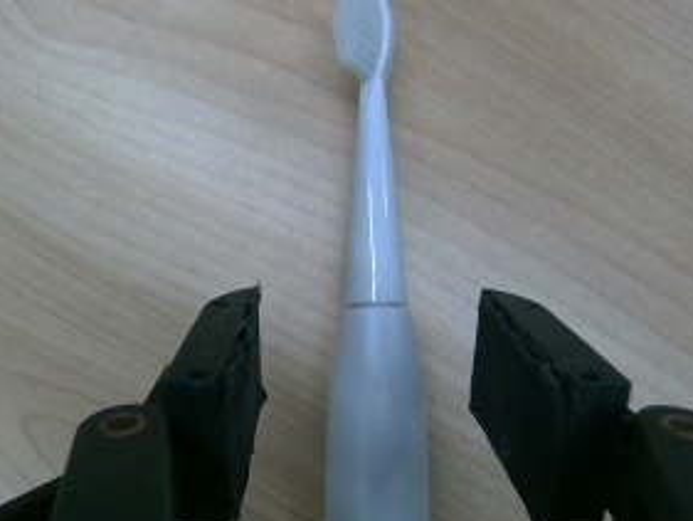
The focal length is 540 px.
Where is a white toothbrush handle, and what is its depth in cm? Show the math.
Pixel: (376, 425)
Opposite edges: (329, 449), (425, 449)
Apparent size = 425 − 329 = 96 px
Physical size ≈ 1.9 cm
Distance from the camera = focal length × physical size ÷ apparent size = 540 × 1.9 ÷ 96 = 10.7 cm
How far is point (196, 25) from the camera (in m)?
0.149
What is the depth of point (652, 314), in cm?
14.4
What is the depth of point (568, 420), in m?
0.070
